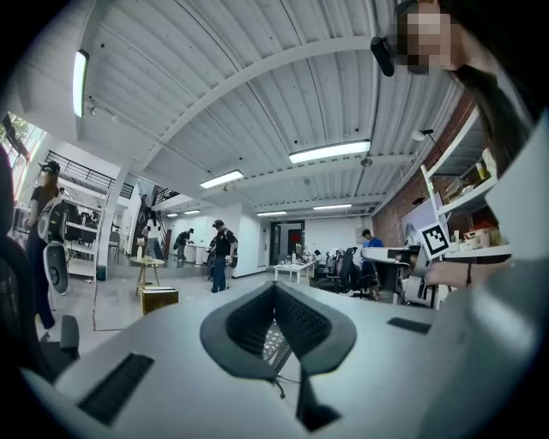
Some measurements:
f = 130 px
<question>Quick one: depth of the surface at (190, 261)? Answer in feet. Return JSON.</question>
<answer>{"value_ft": 14.5}</answer>
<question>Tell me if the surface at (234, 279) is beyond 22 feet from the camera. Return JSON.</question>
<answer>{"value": false}</answer>
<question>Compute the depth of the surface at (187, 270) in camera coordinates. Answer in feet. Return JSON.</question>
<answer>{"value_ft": 11.2}</answer>
